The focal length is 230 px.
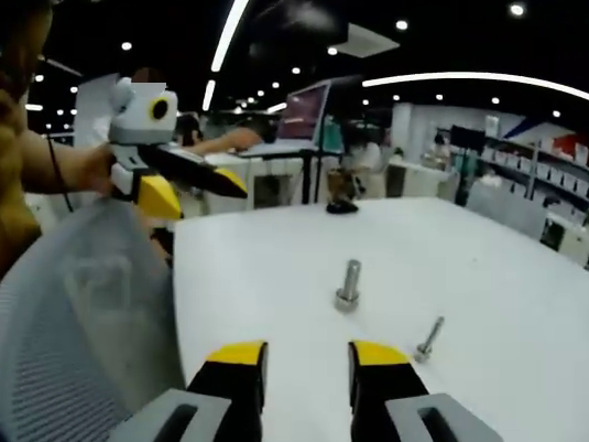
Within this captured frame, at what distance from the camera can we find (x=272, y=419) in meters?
0.14

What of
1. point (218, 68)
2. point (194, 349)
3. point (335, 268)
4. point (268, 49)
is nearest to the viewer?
point (194, 349)

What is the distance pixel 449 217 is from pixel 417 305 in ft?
2.14

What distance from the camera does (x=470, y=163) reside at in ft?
9.86

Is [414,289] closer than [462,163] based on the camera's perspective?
Yes

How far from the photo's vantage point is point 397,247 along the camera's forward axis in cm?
48.0

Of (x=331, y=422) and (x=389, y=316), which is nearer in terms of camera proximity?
(x=331, y=422)

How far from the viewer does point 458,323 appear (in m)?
0.24

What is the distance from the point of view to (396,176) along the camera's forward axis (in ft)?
10.98

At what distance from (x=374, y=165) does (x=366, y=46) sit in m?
1.74

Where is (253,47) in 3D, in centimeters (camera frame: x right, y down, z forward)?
(-67.4, -283.0, 298.9)

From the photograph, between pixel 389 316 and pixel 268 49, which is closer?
pixel 389 316

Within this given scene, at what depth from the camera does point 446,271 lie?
0.38 m

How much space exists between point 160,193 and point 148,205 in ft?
0.07

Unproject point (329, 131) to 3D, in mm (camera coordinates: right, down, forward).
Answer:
(329, -857, 2100)

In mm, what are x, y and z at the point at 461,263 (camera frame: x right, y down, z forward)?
(366, 87, 409)

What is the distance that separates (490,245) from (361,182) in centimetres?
189.5

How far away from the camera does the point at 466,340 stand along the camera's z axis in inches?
8.34

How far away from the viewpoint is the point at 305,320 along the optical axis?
0.872ft

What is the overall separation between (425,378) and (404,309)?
0.391 feet

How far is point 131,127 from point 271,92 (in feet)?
17.28

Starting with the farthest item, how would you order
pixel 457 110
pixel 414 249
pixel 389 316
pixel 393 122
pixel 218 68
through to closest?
pixel 393 122
pixel 457 110
pixel 218 68
pixel 414 249
pixel 389 316

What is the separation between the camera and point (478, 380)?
148 millimetres
